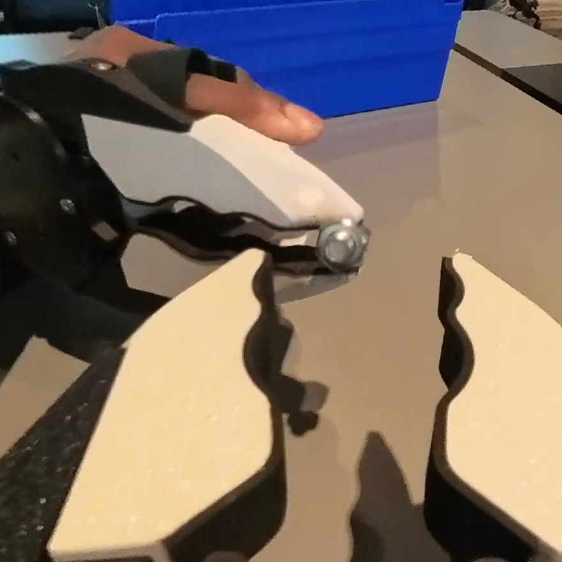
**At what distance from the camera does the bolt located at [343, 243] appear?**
14.3 cm.

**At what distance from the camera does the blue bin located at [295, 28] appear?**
41.4 cm.

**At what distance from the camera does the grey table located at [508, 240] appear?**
32.6 cm.

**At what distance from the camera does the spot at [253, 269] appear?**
11.5 cm.

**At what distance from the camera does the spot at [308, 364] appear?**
25.6 cm.

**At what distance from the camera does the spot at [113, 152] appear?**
17.6 cm.

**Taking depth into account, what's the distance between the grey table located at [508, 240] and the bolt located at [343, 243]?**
22.9 cm.

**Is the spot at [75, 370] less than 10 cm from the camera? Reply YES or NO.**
NO.

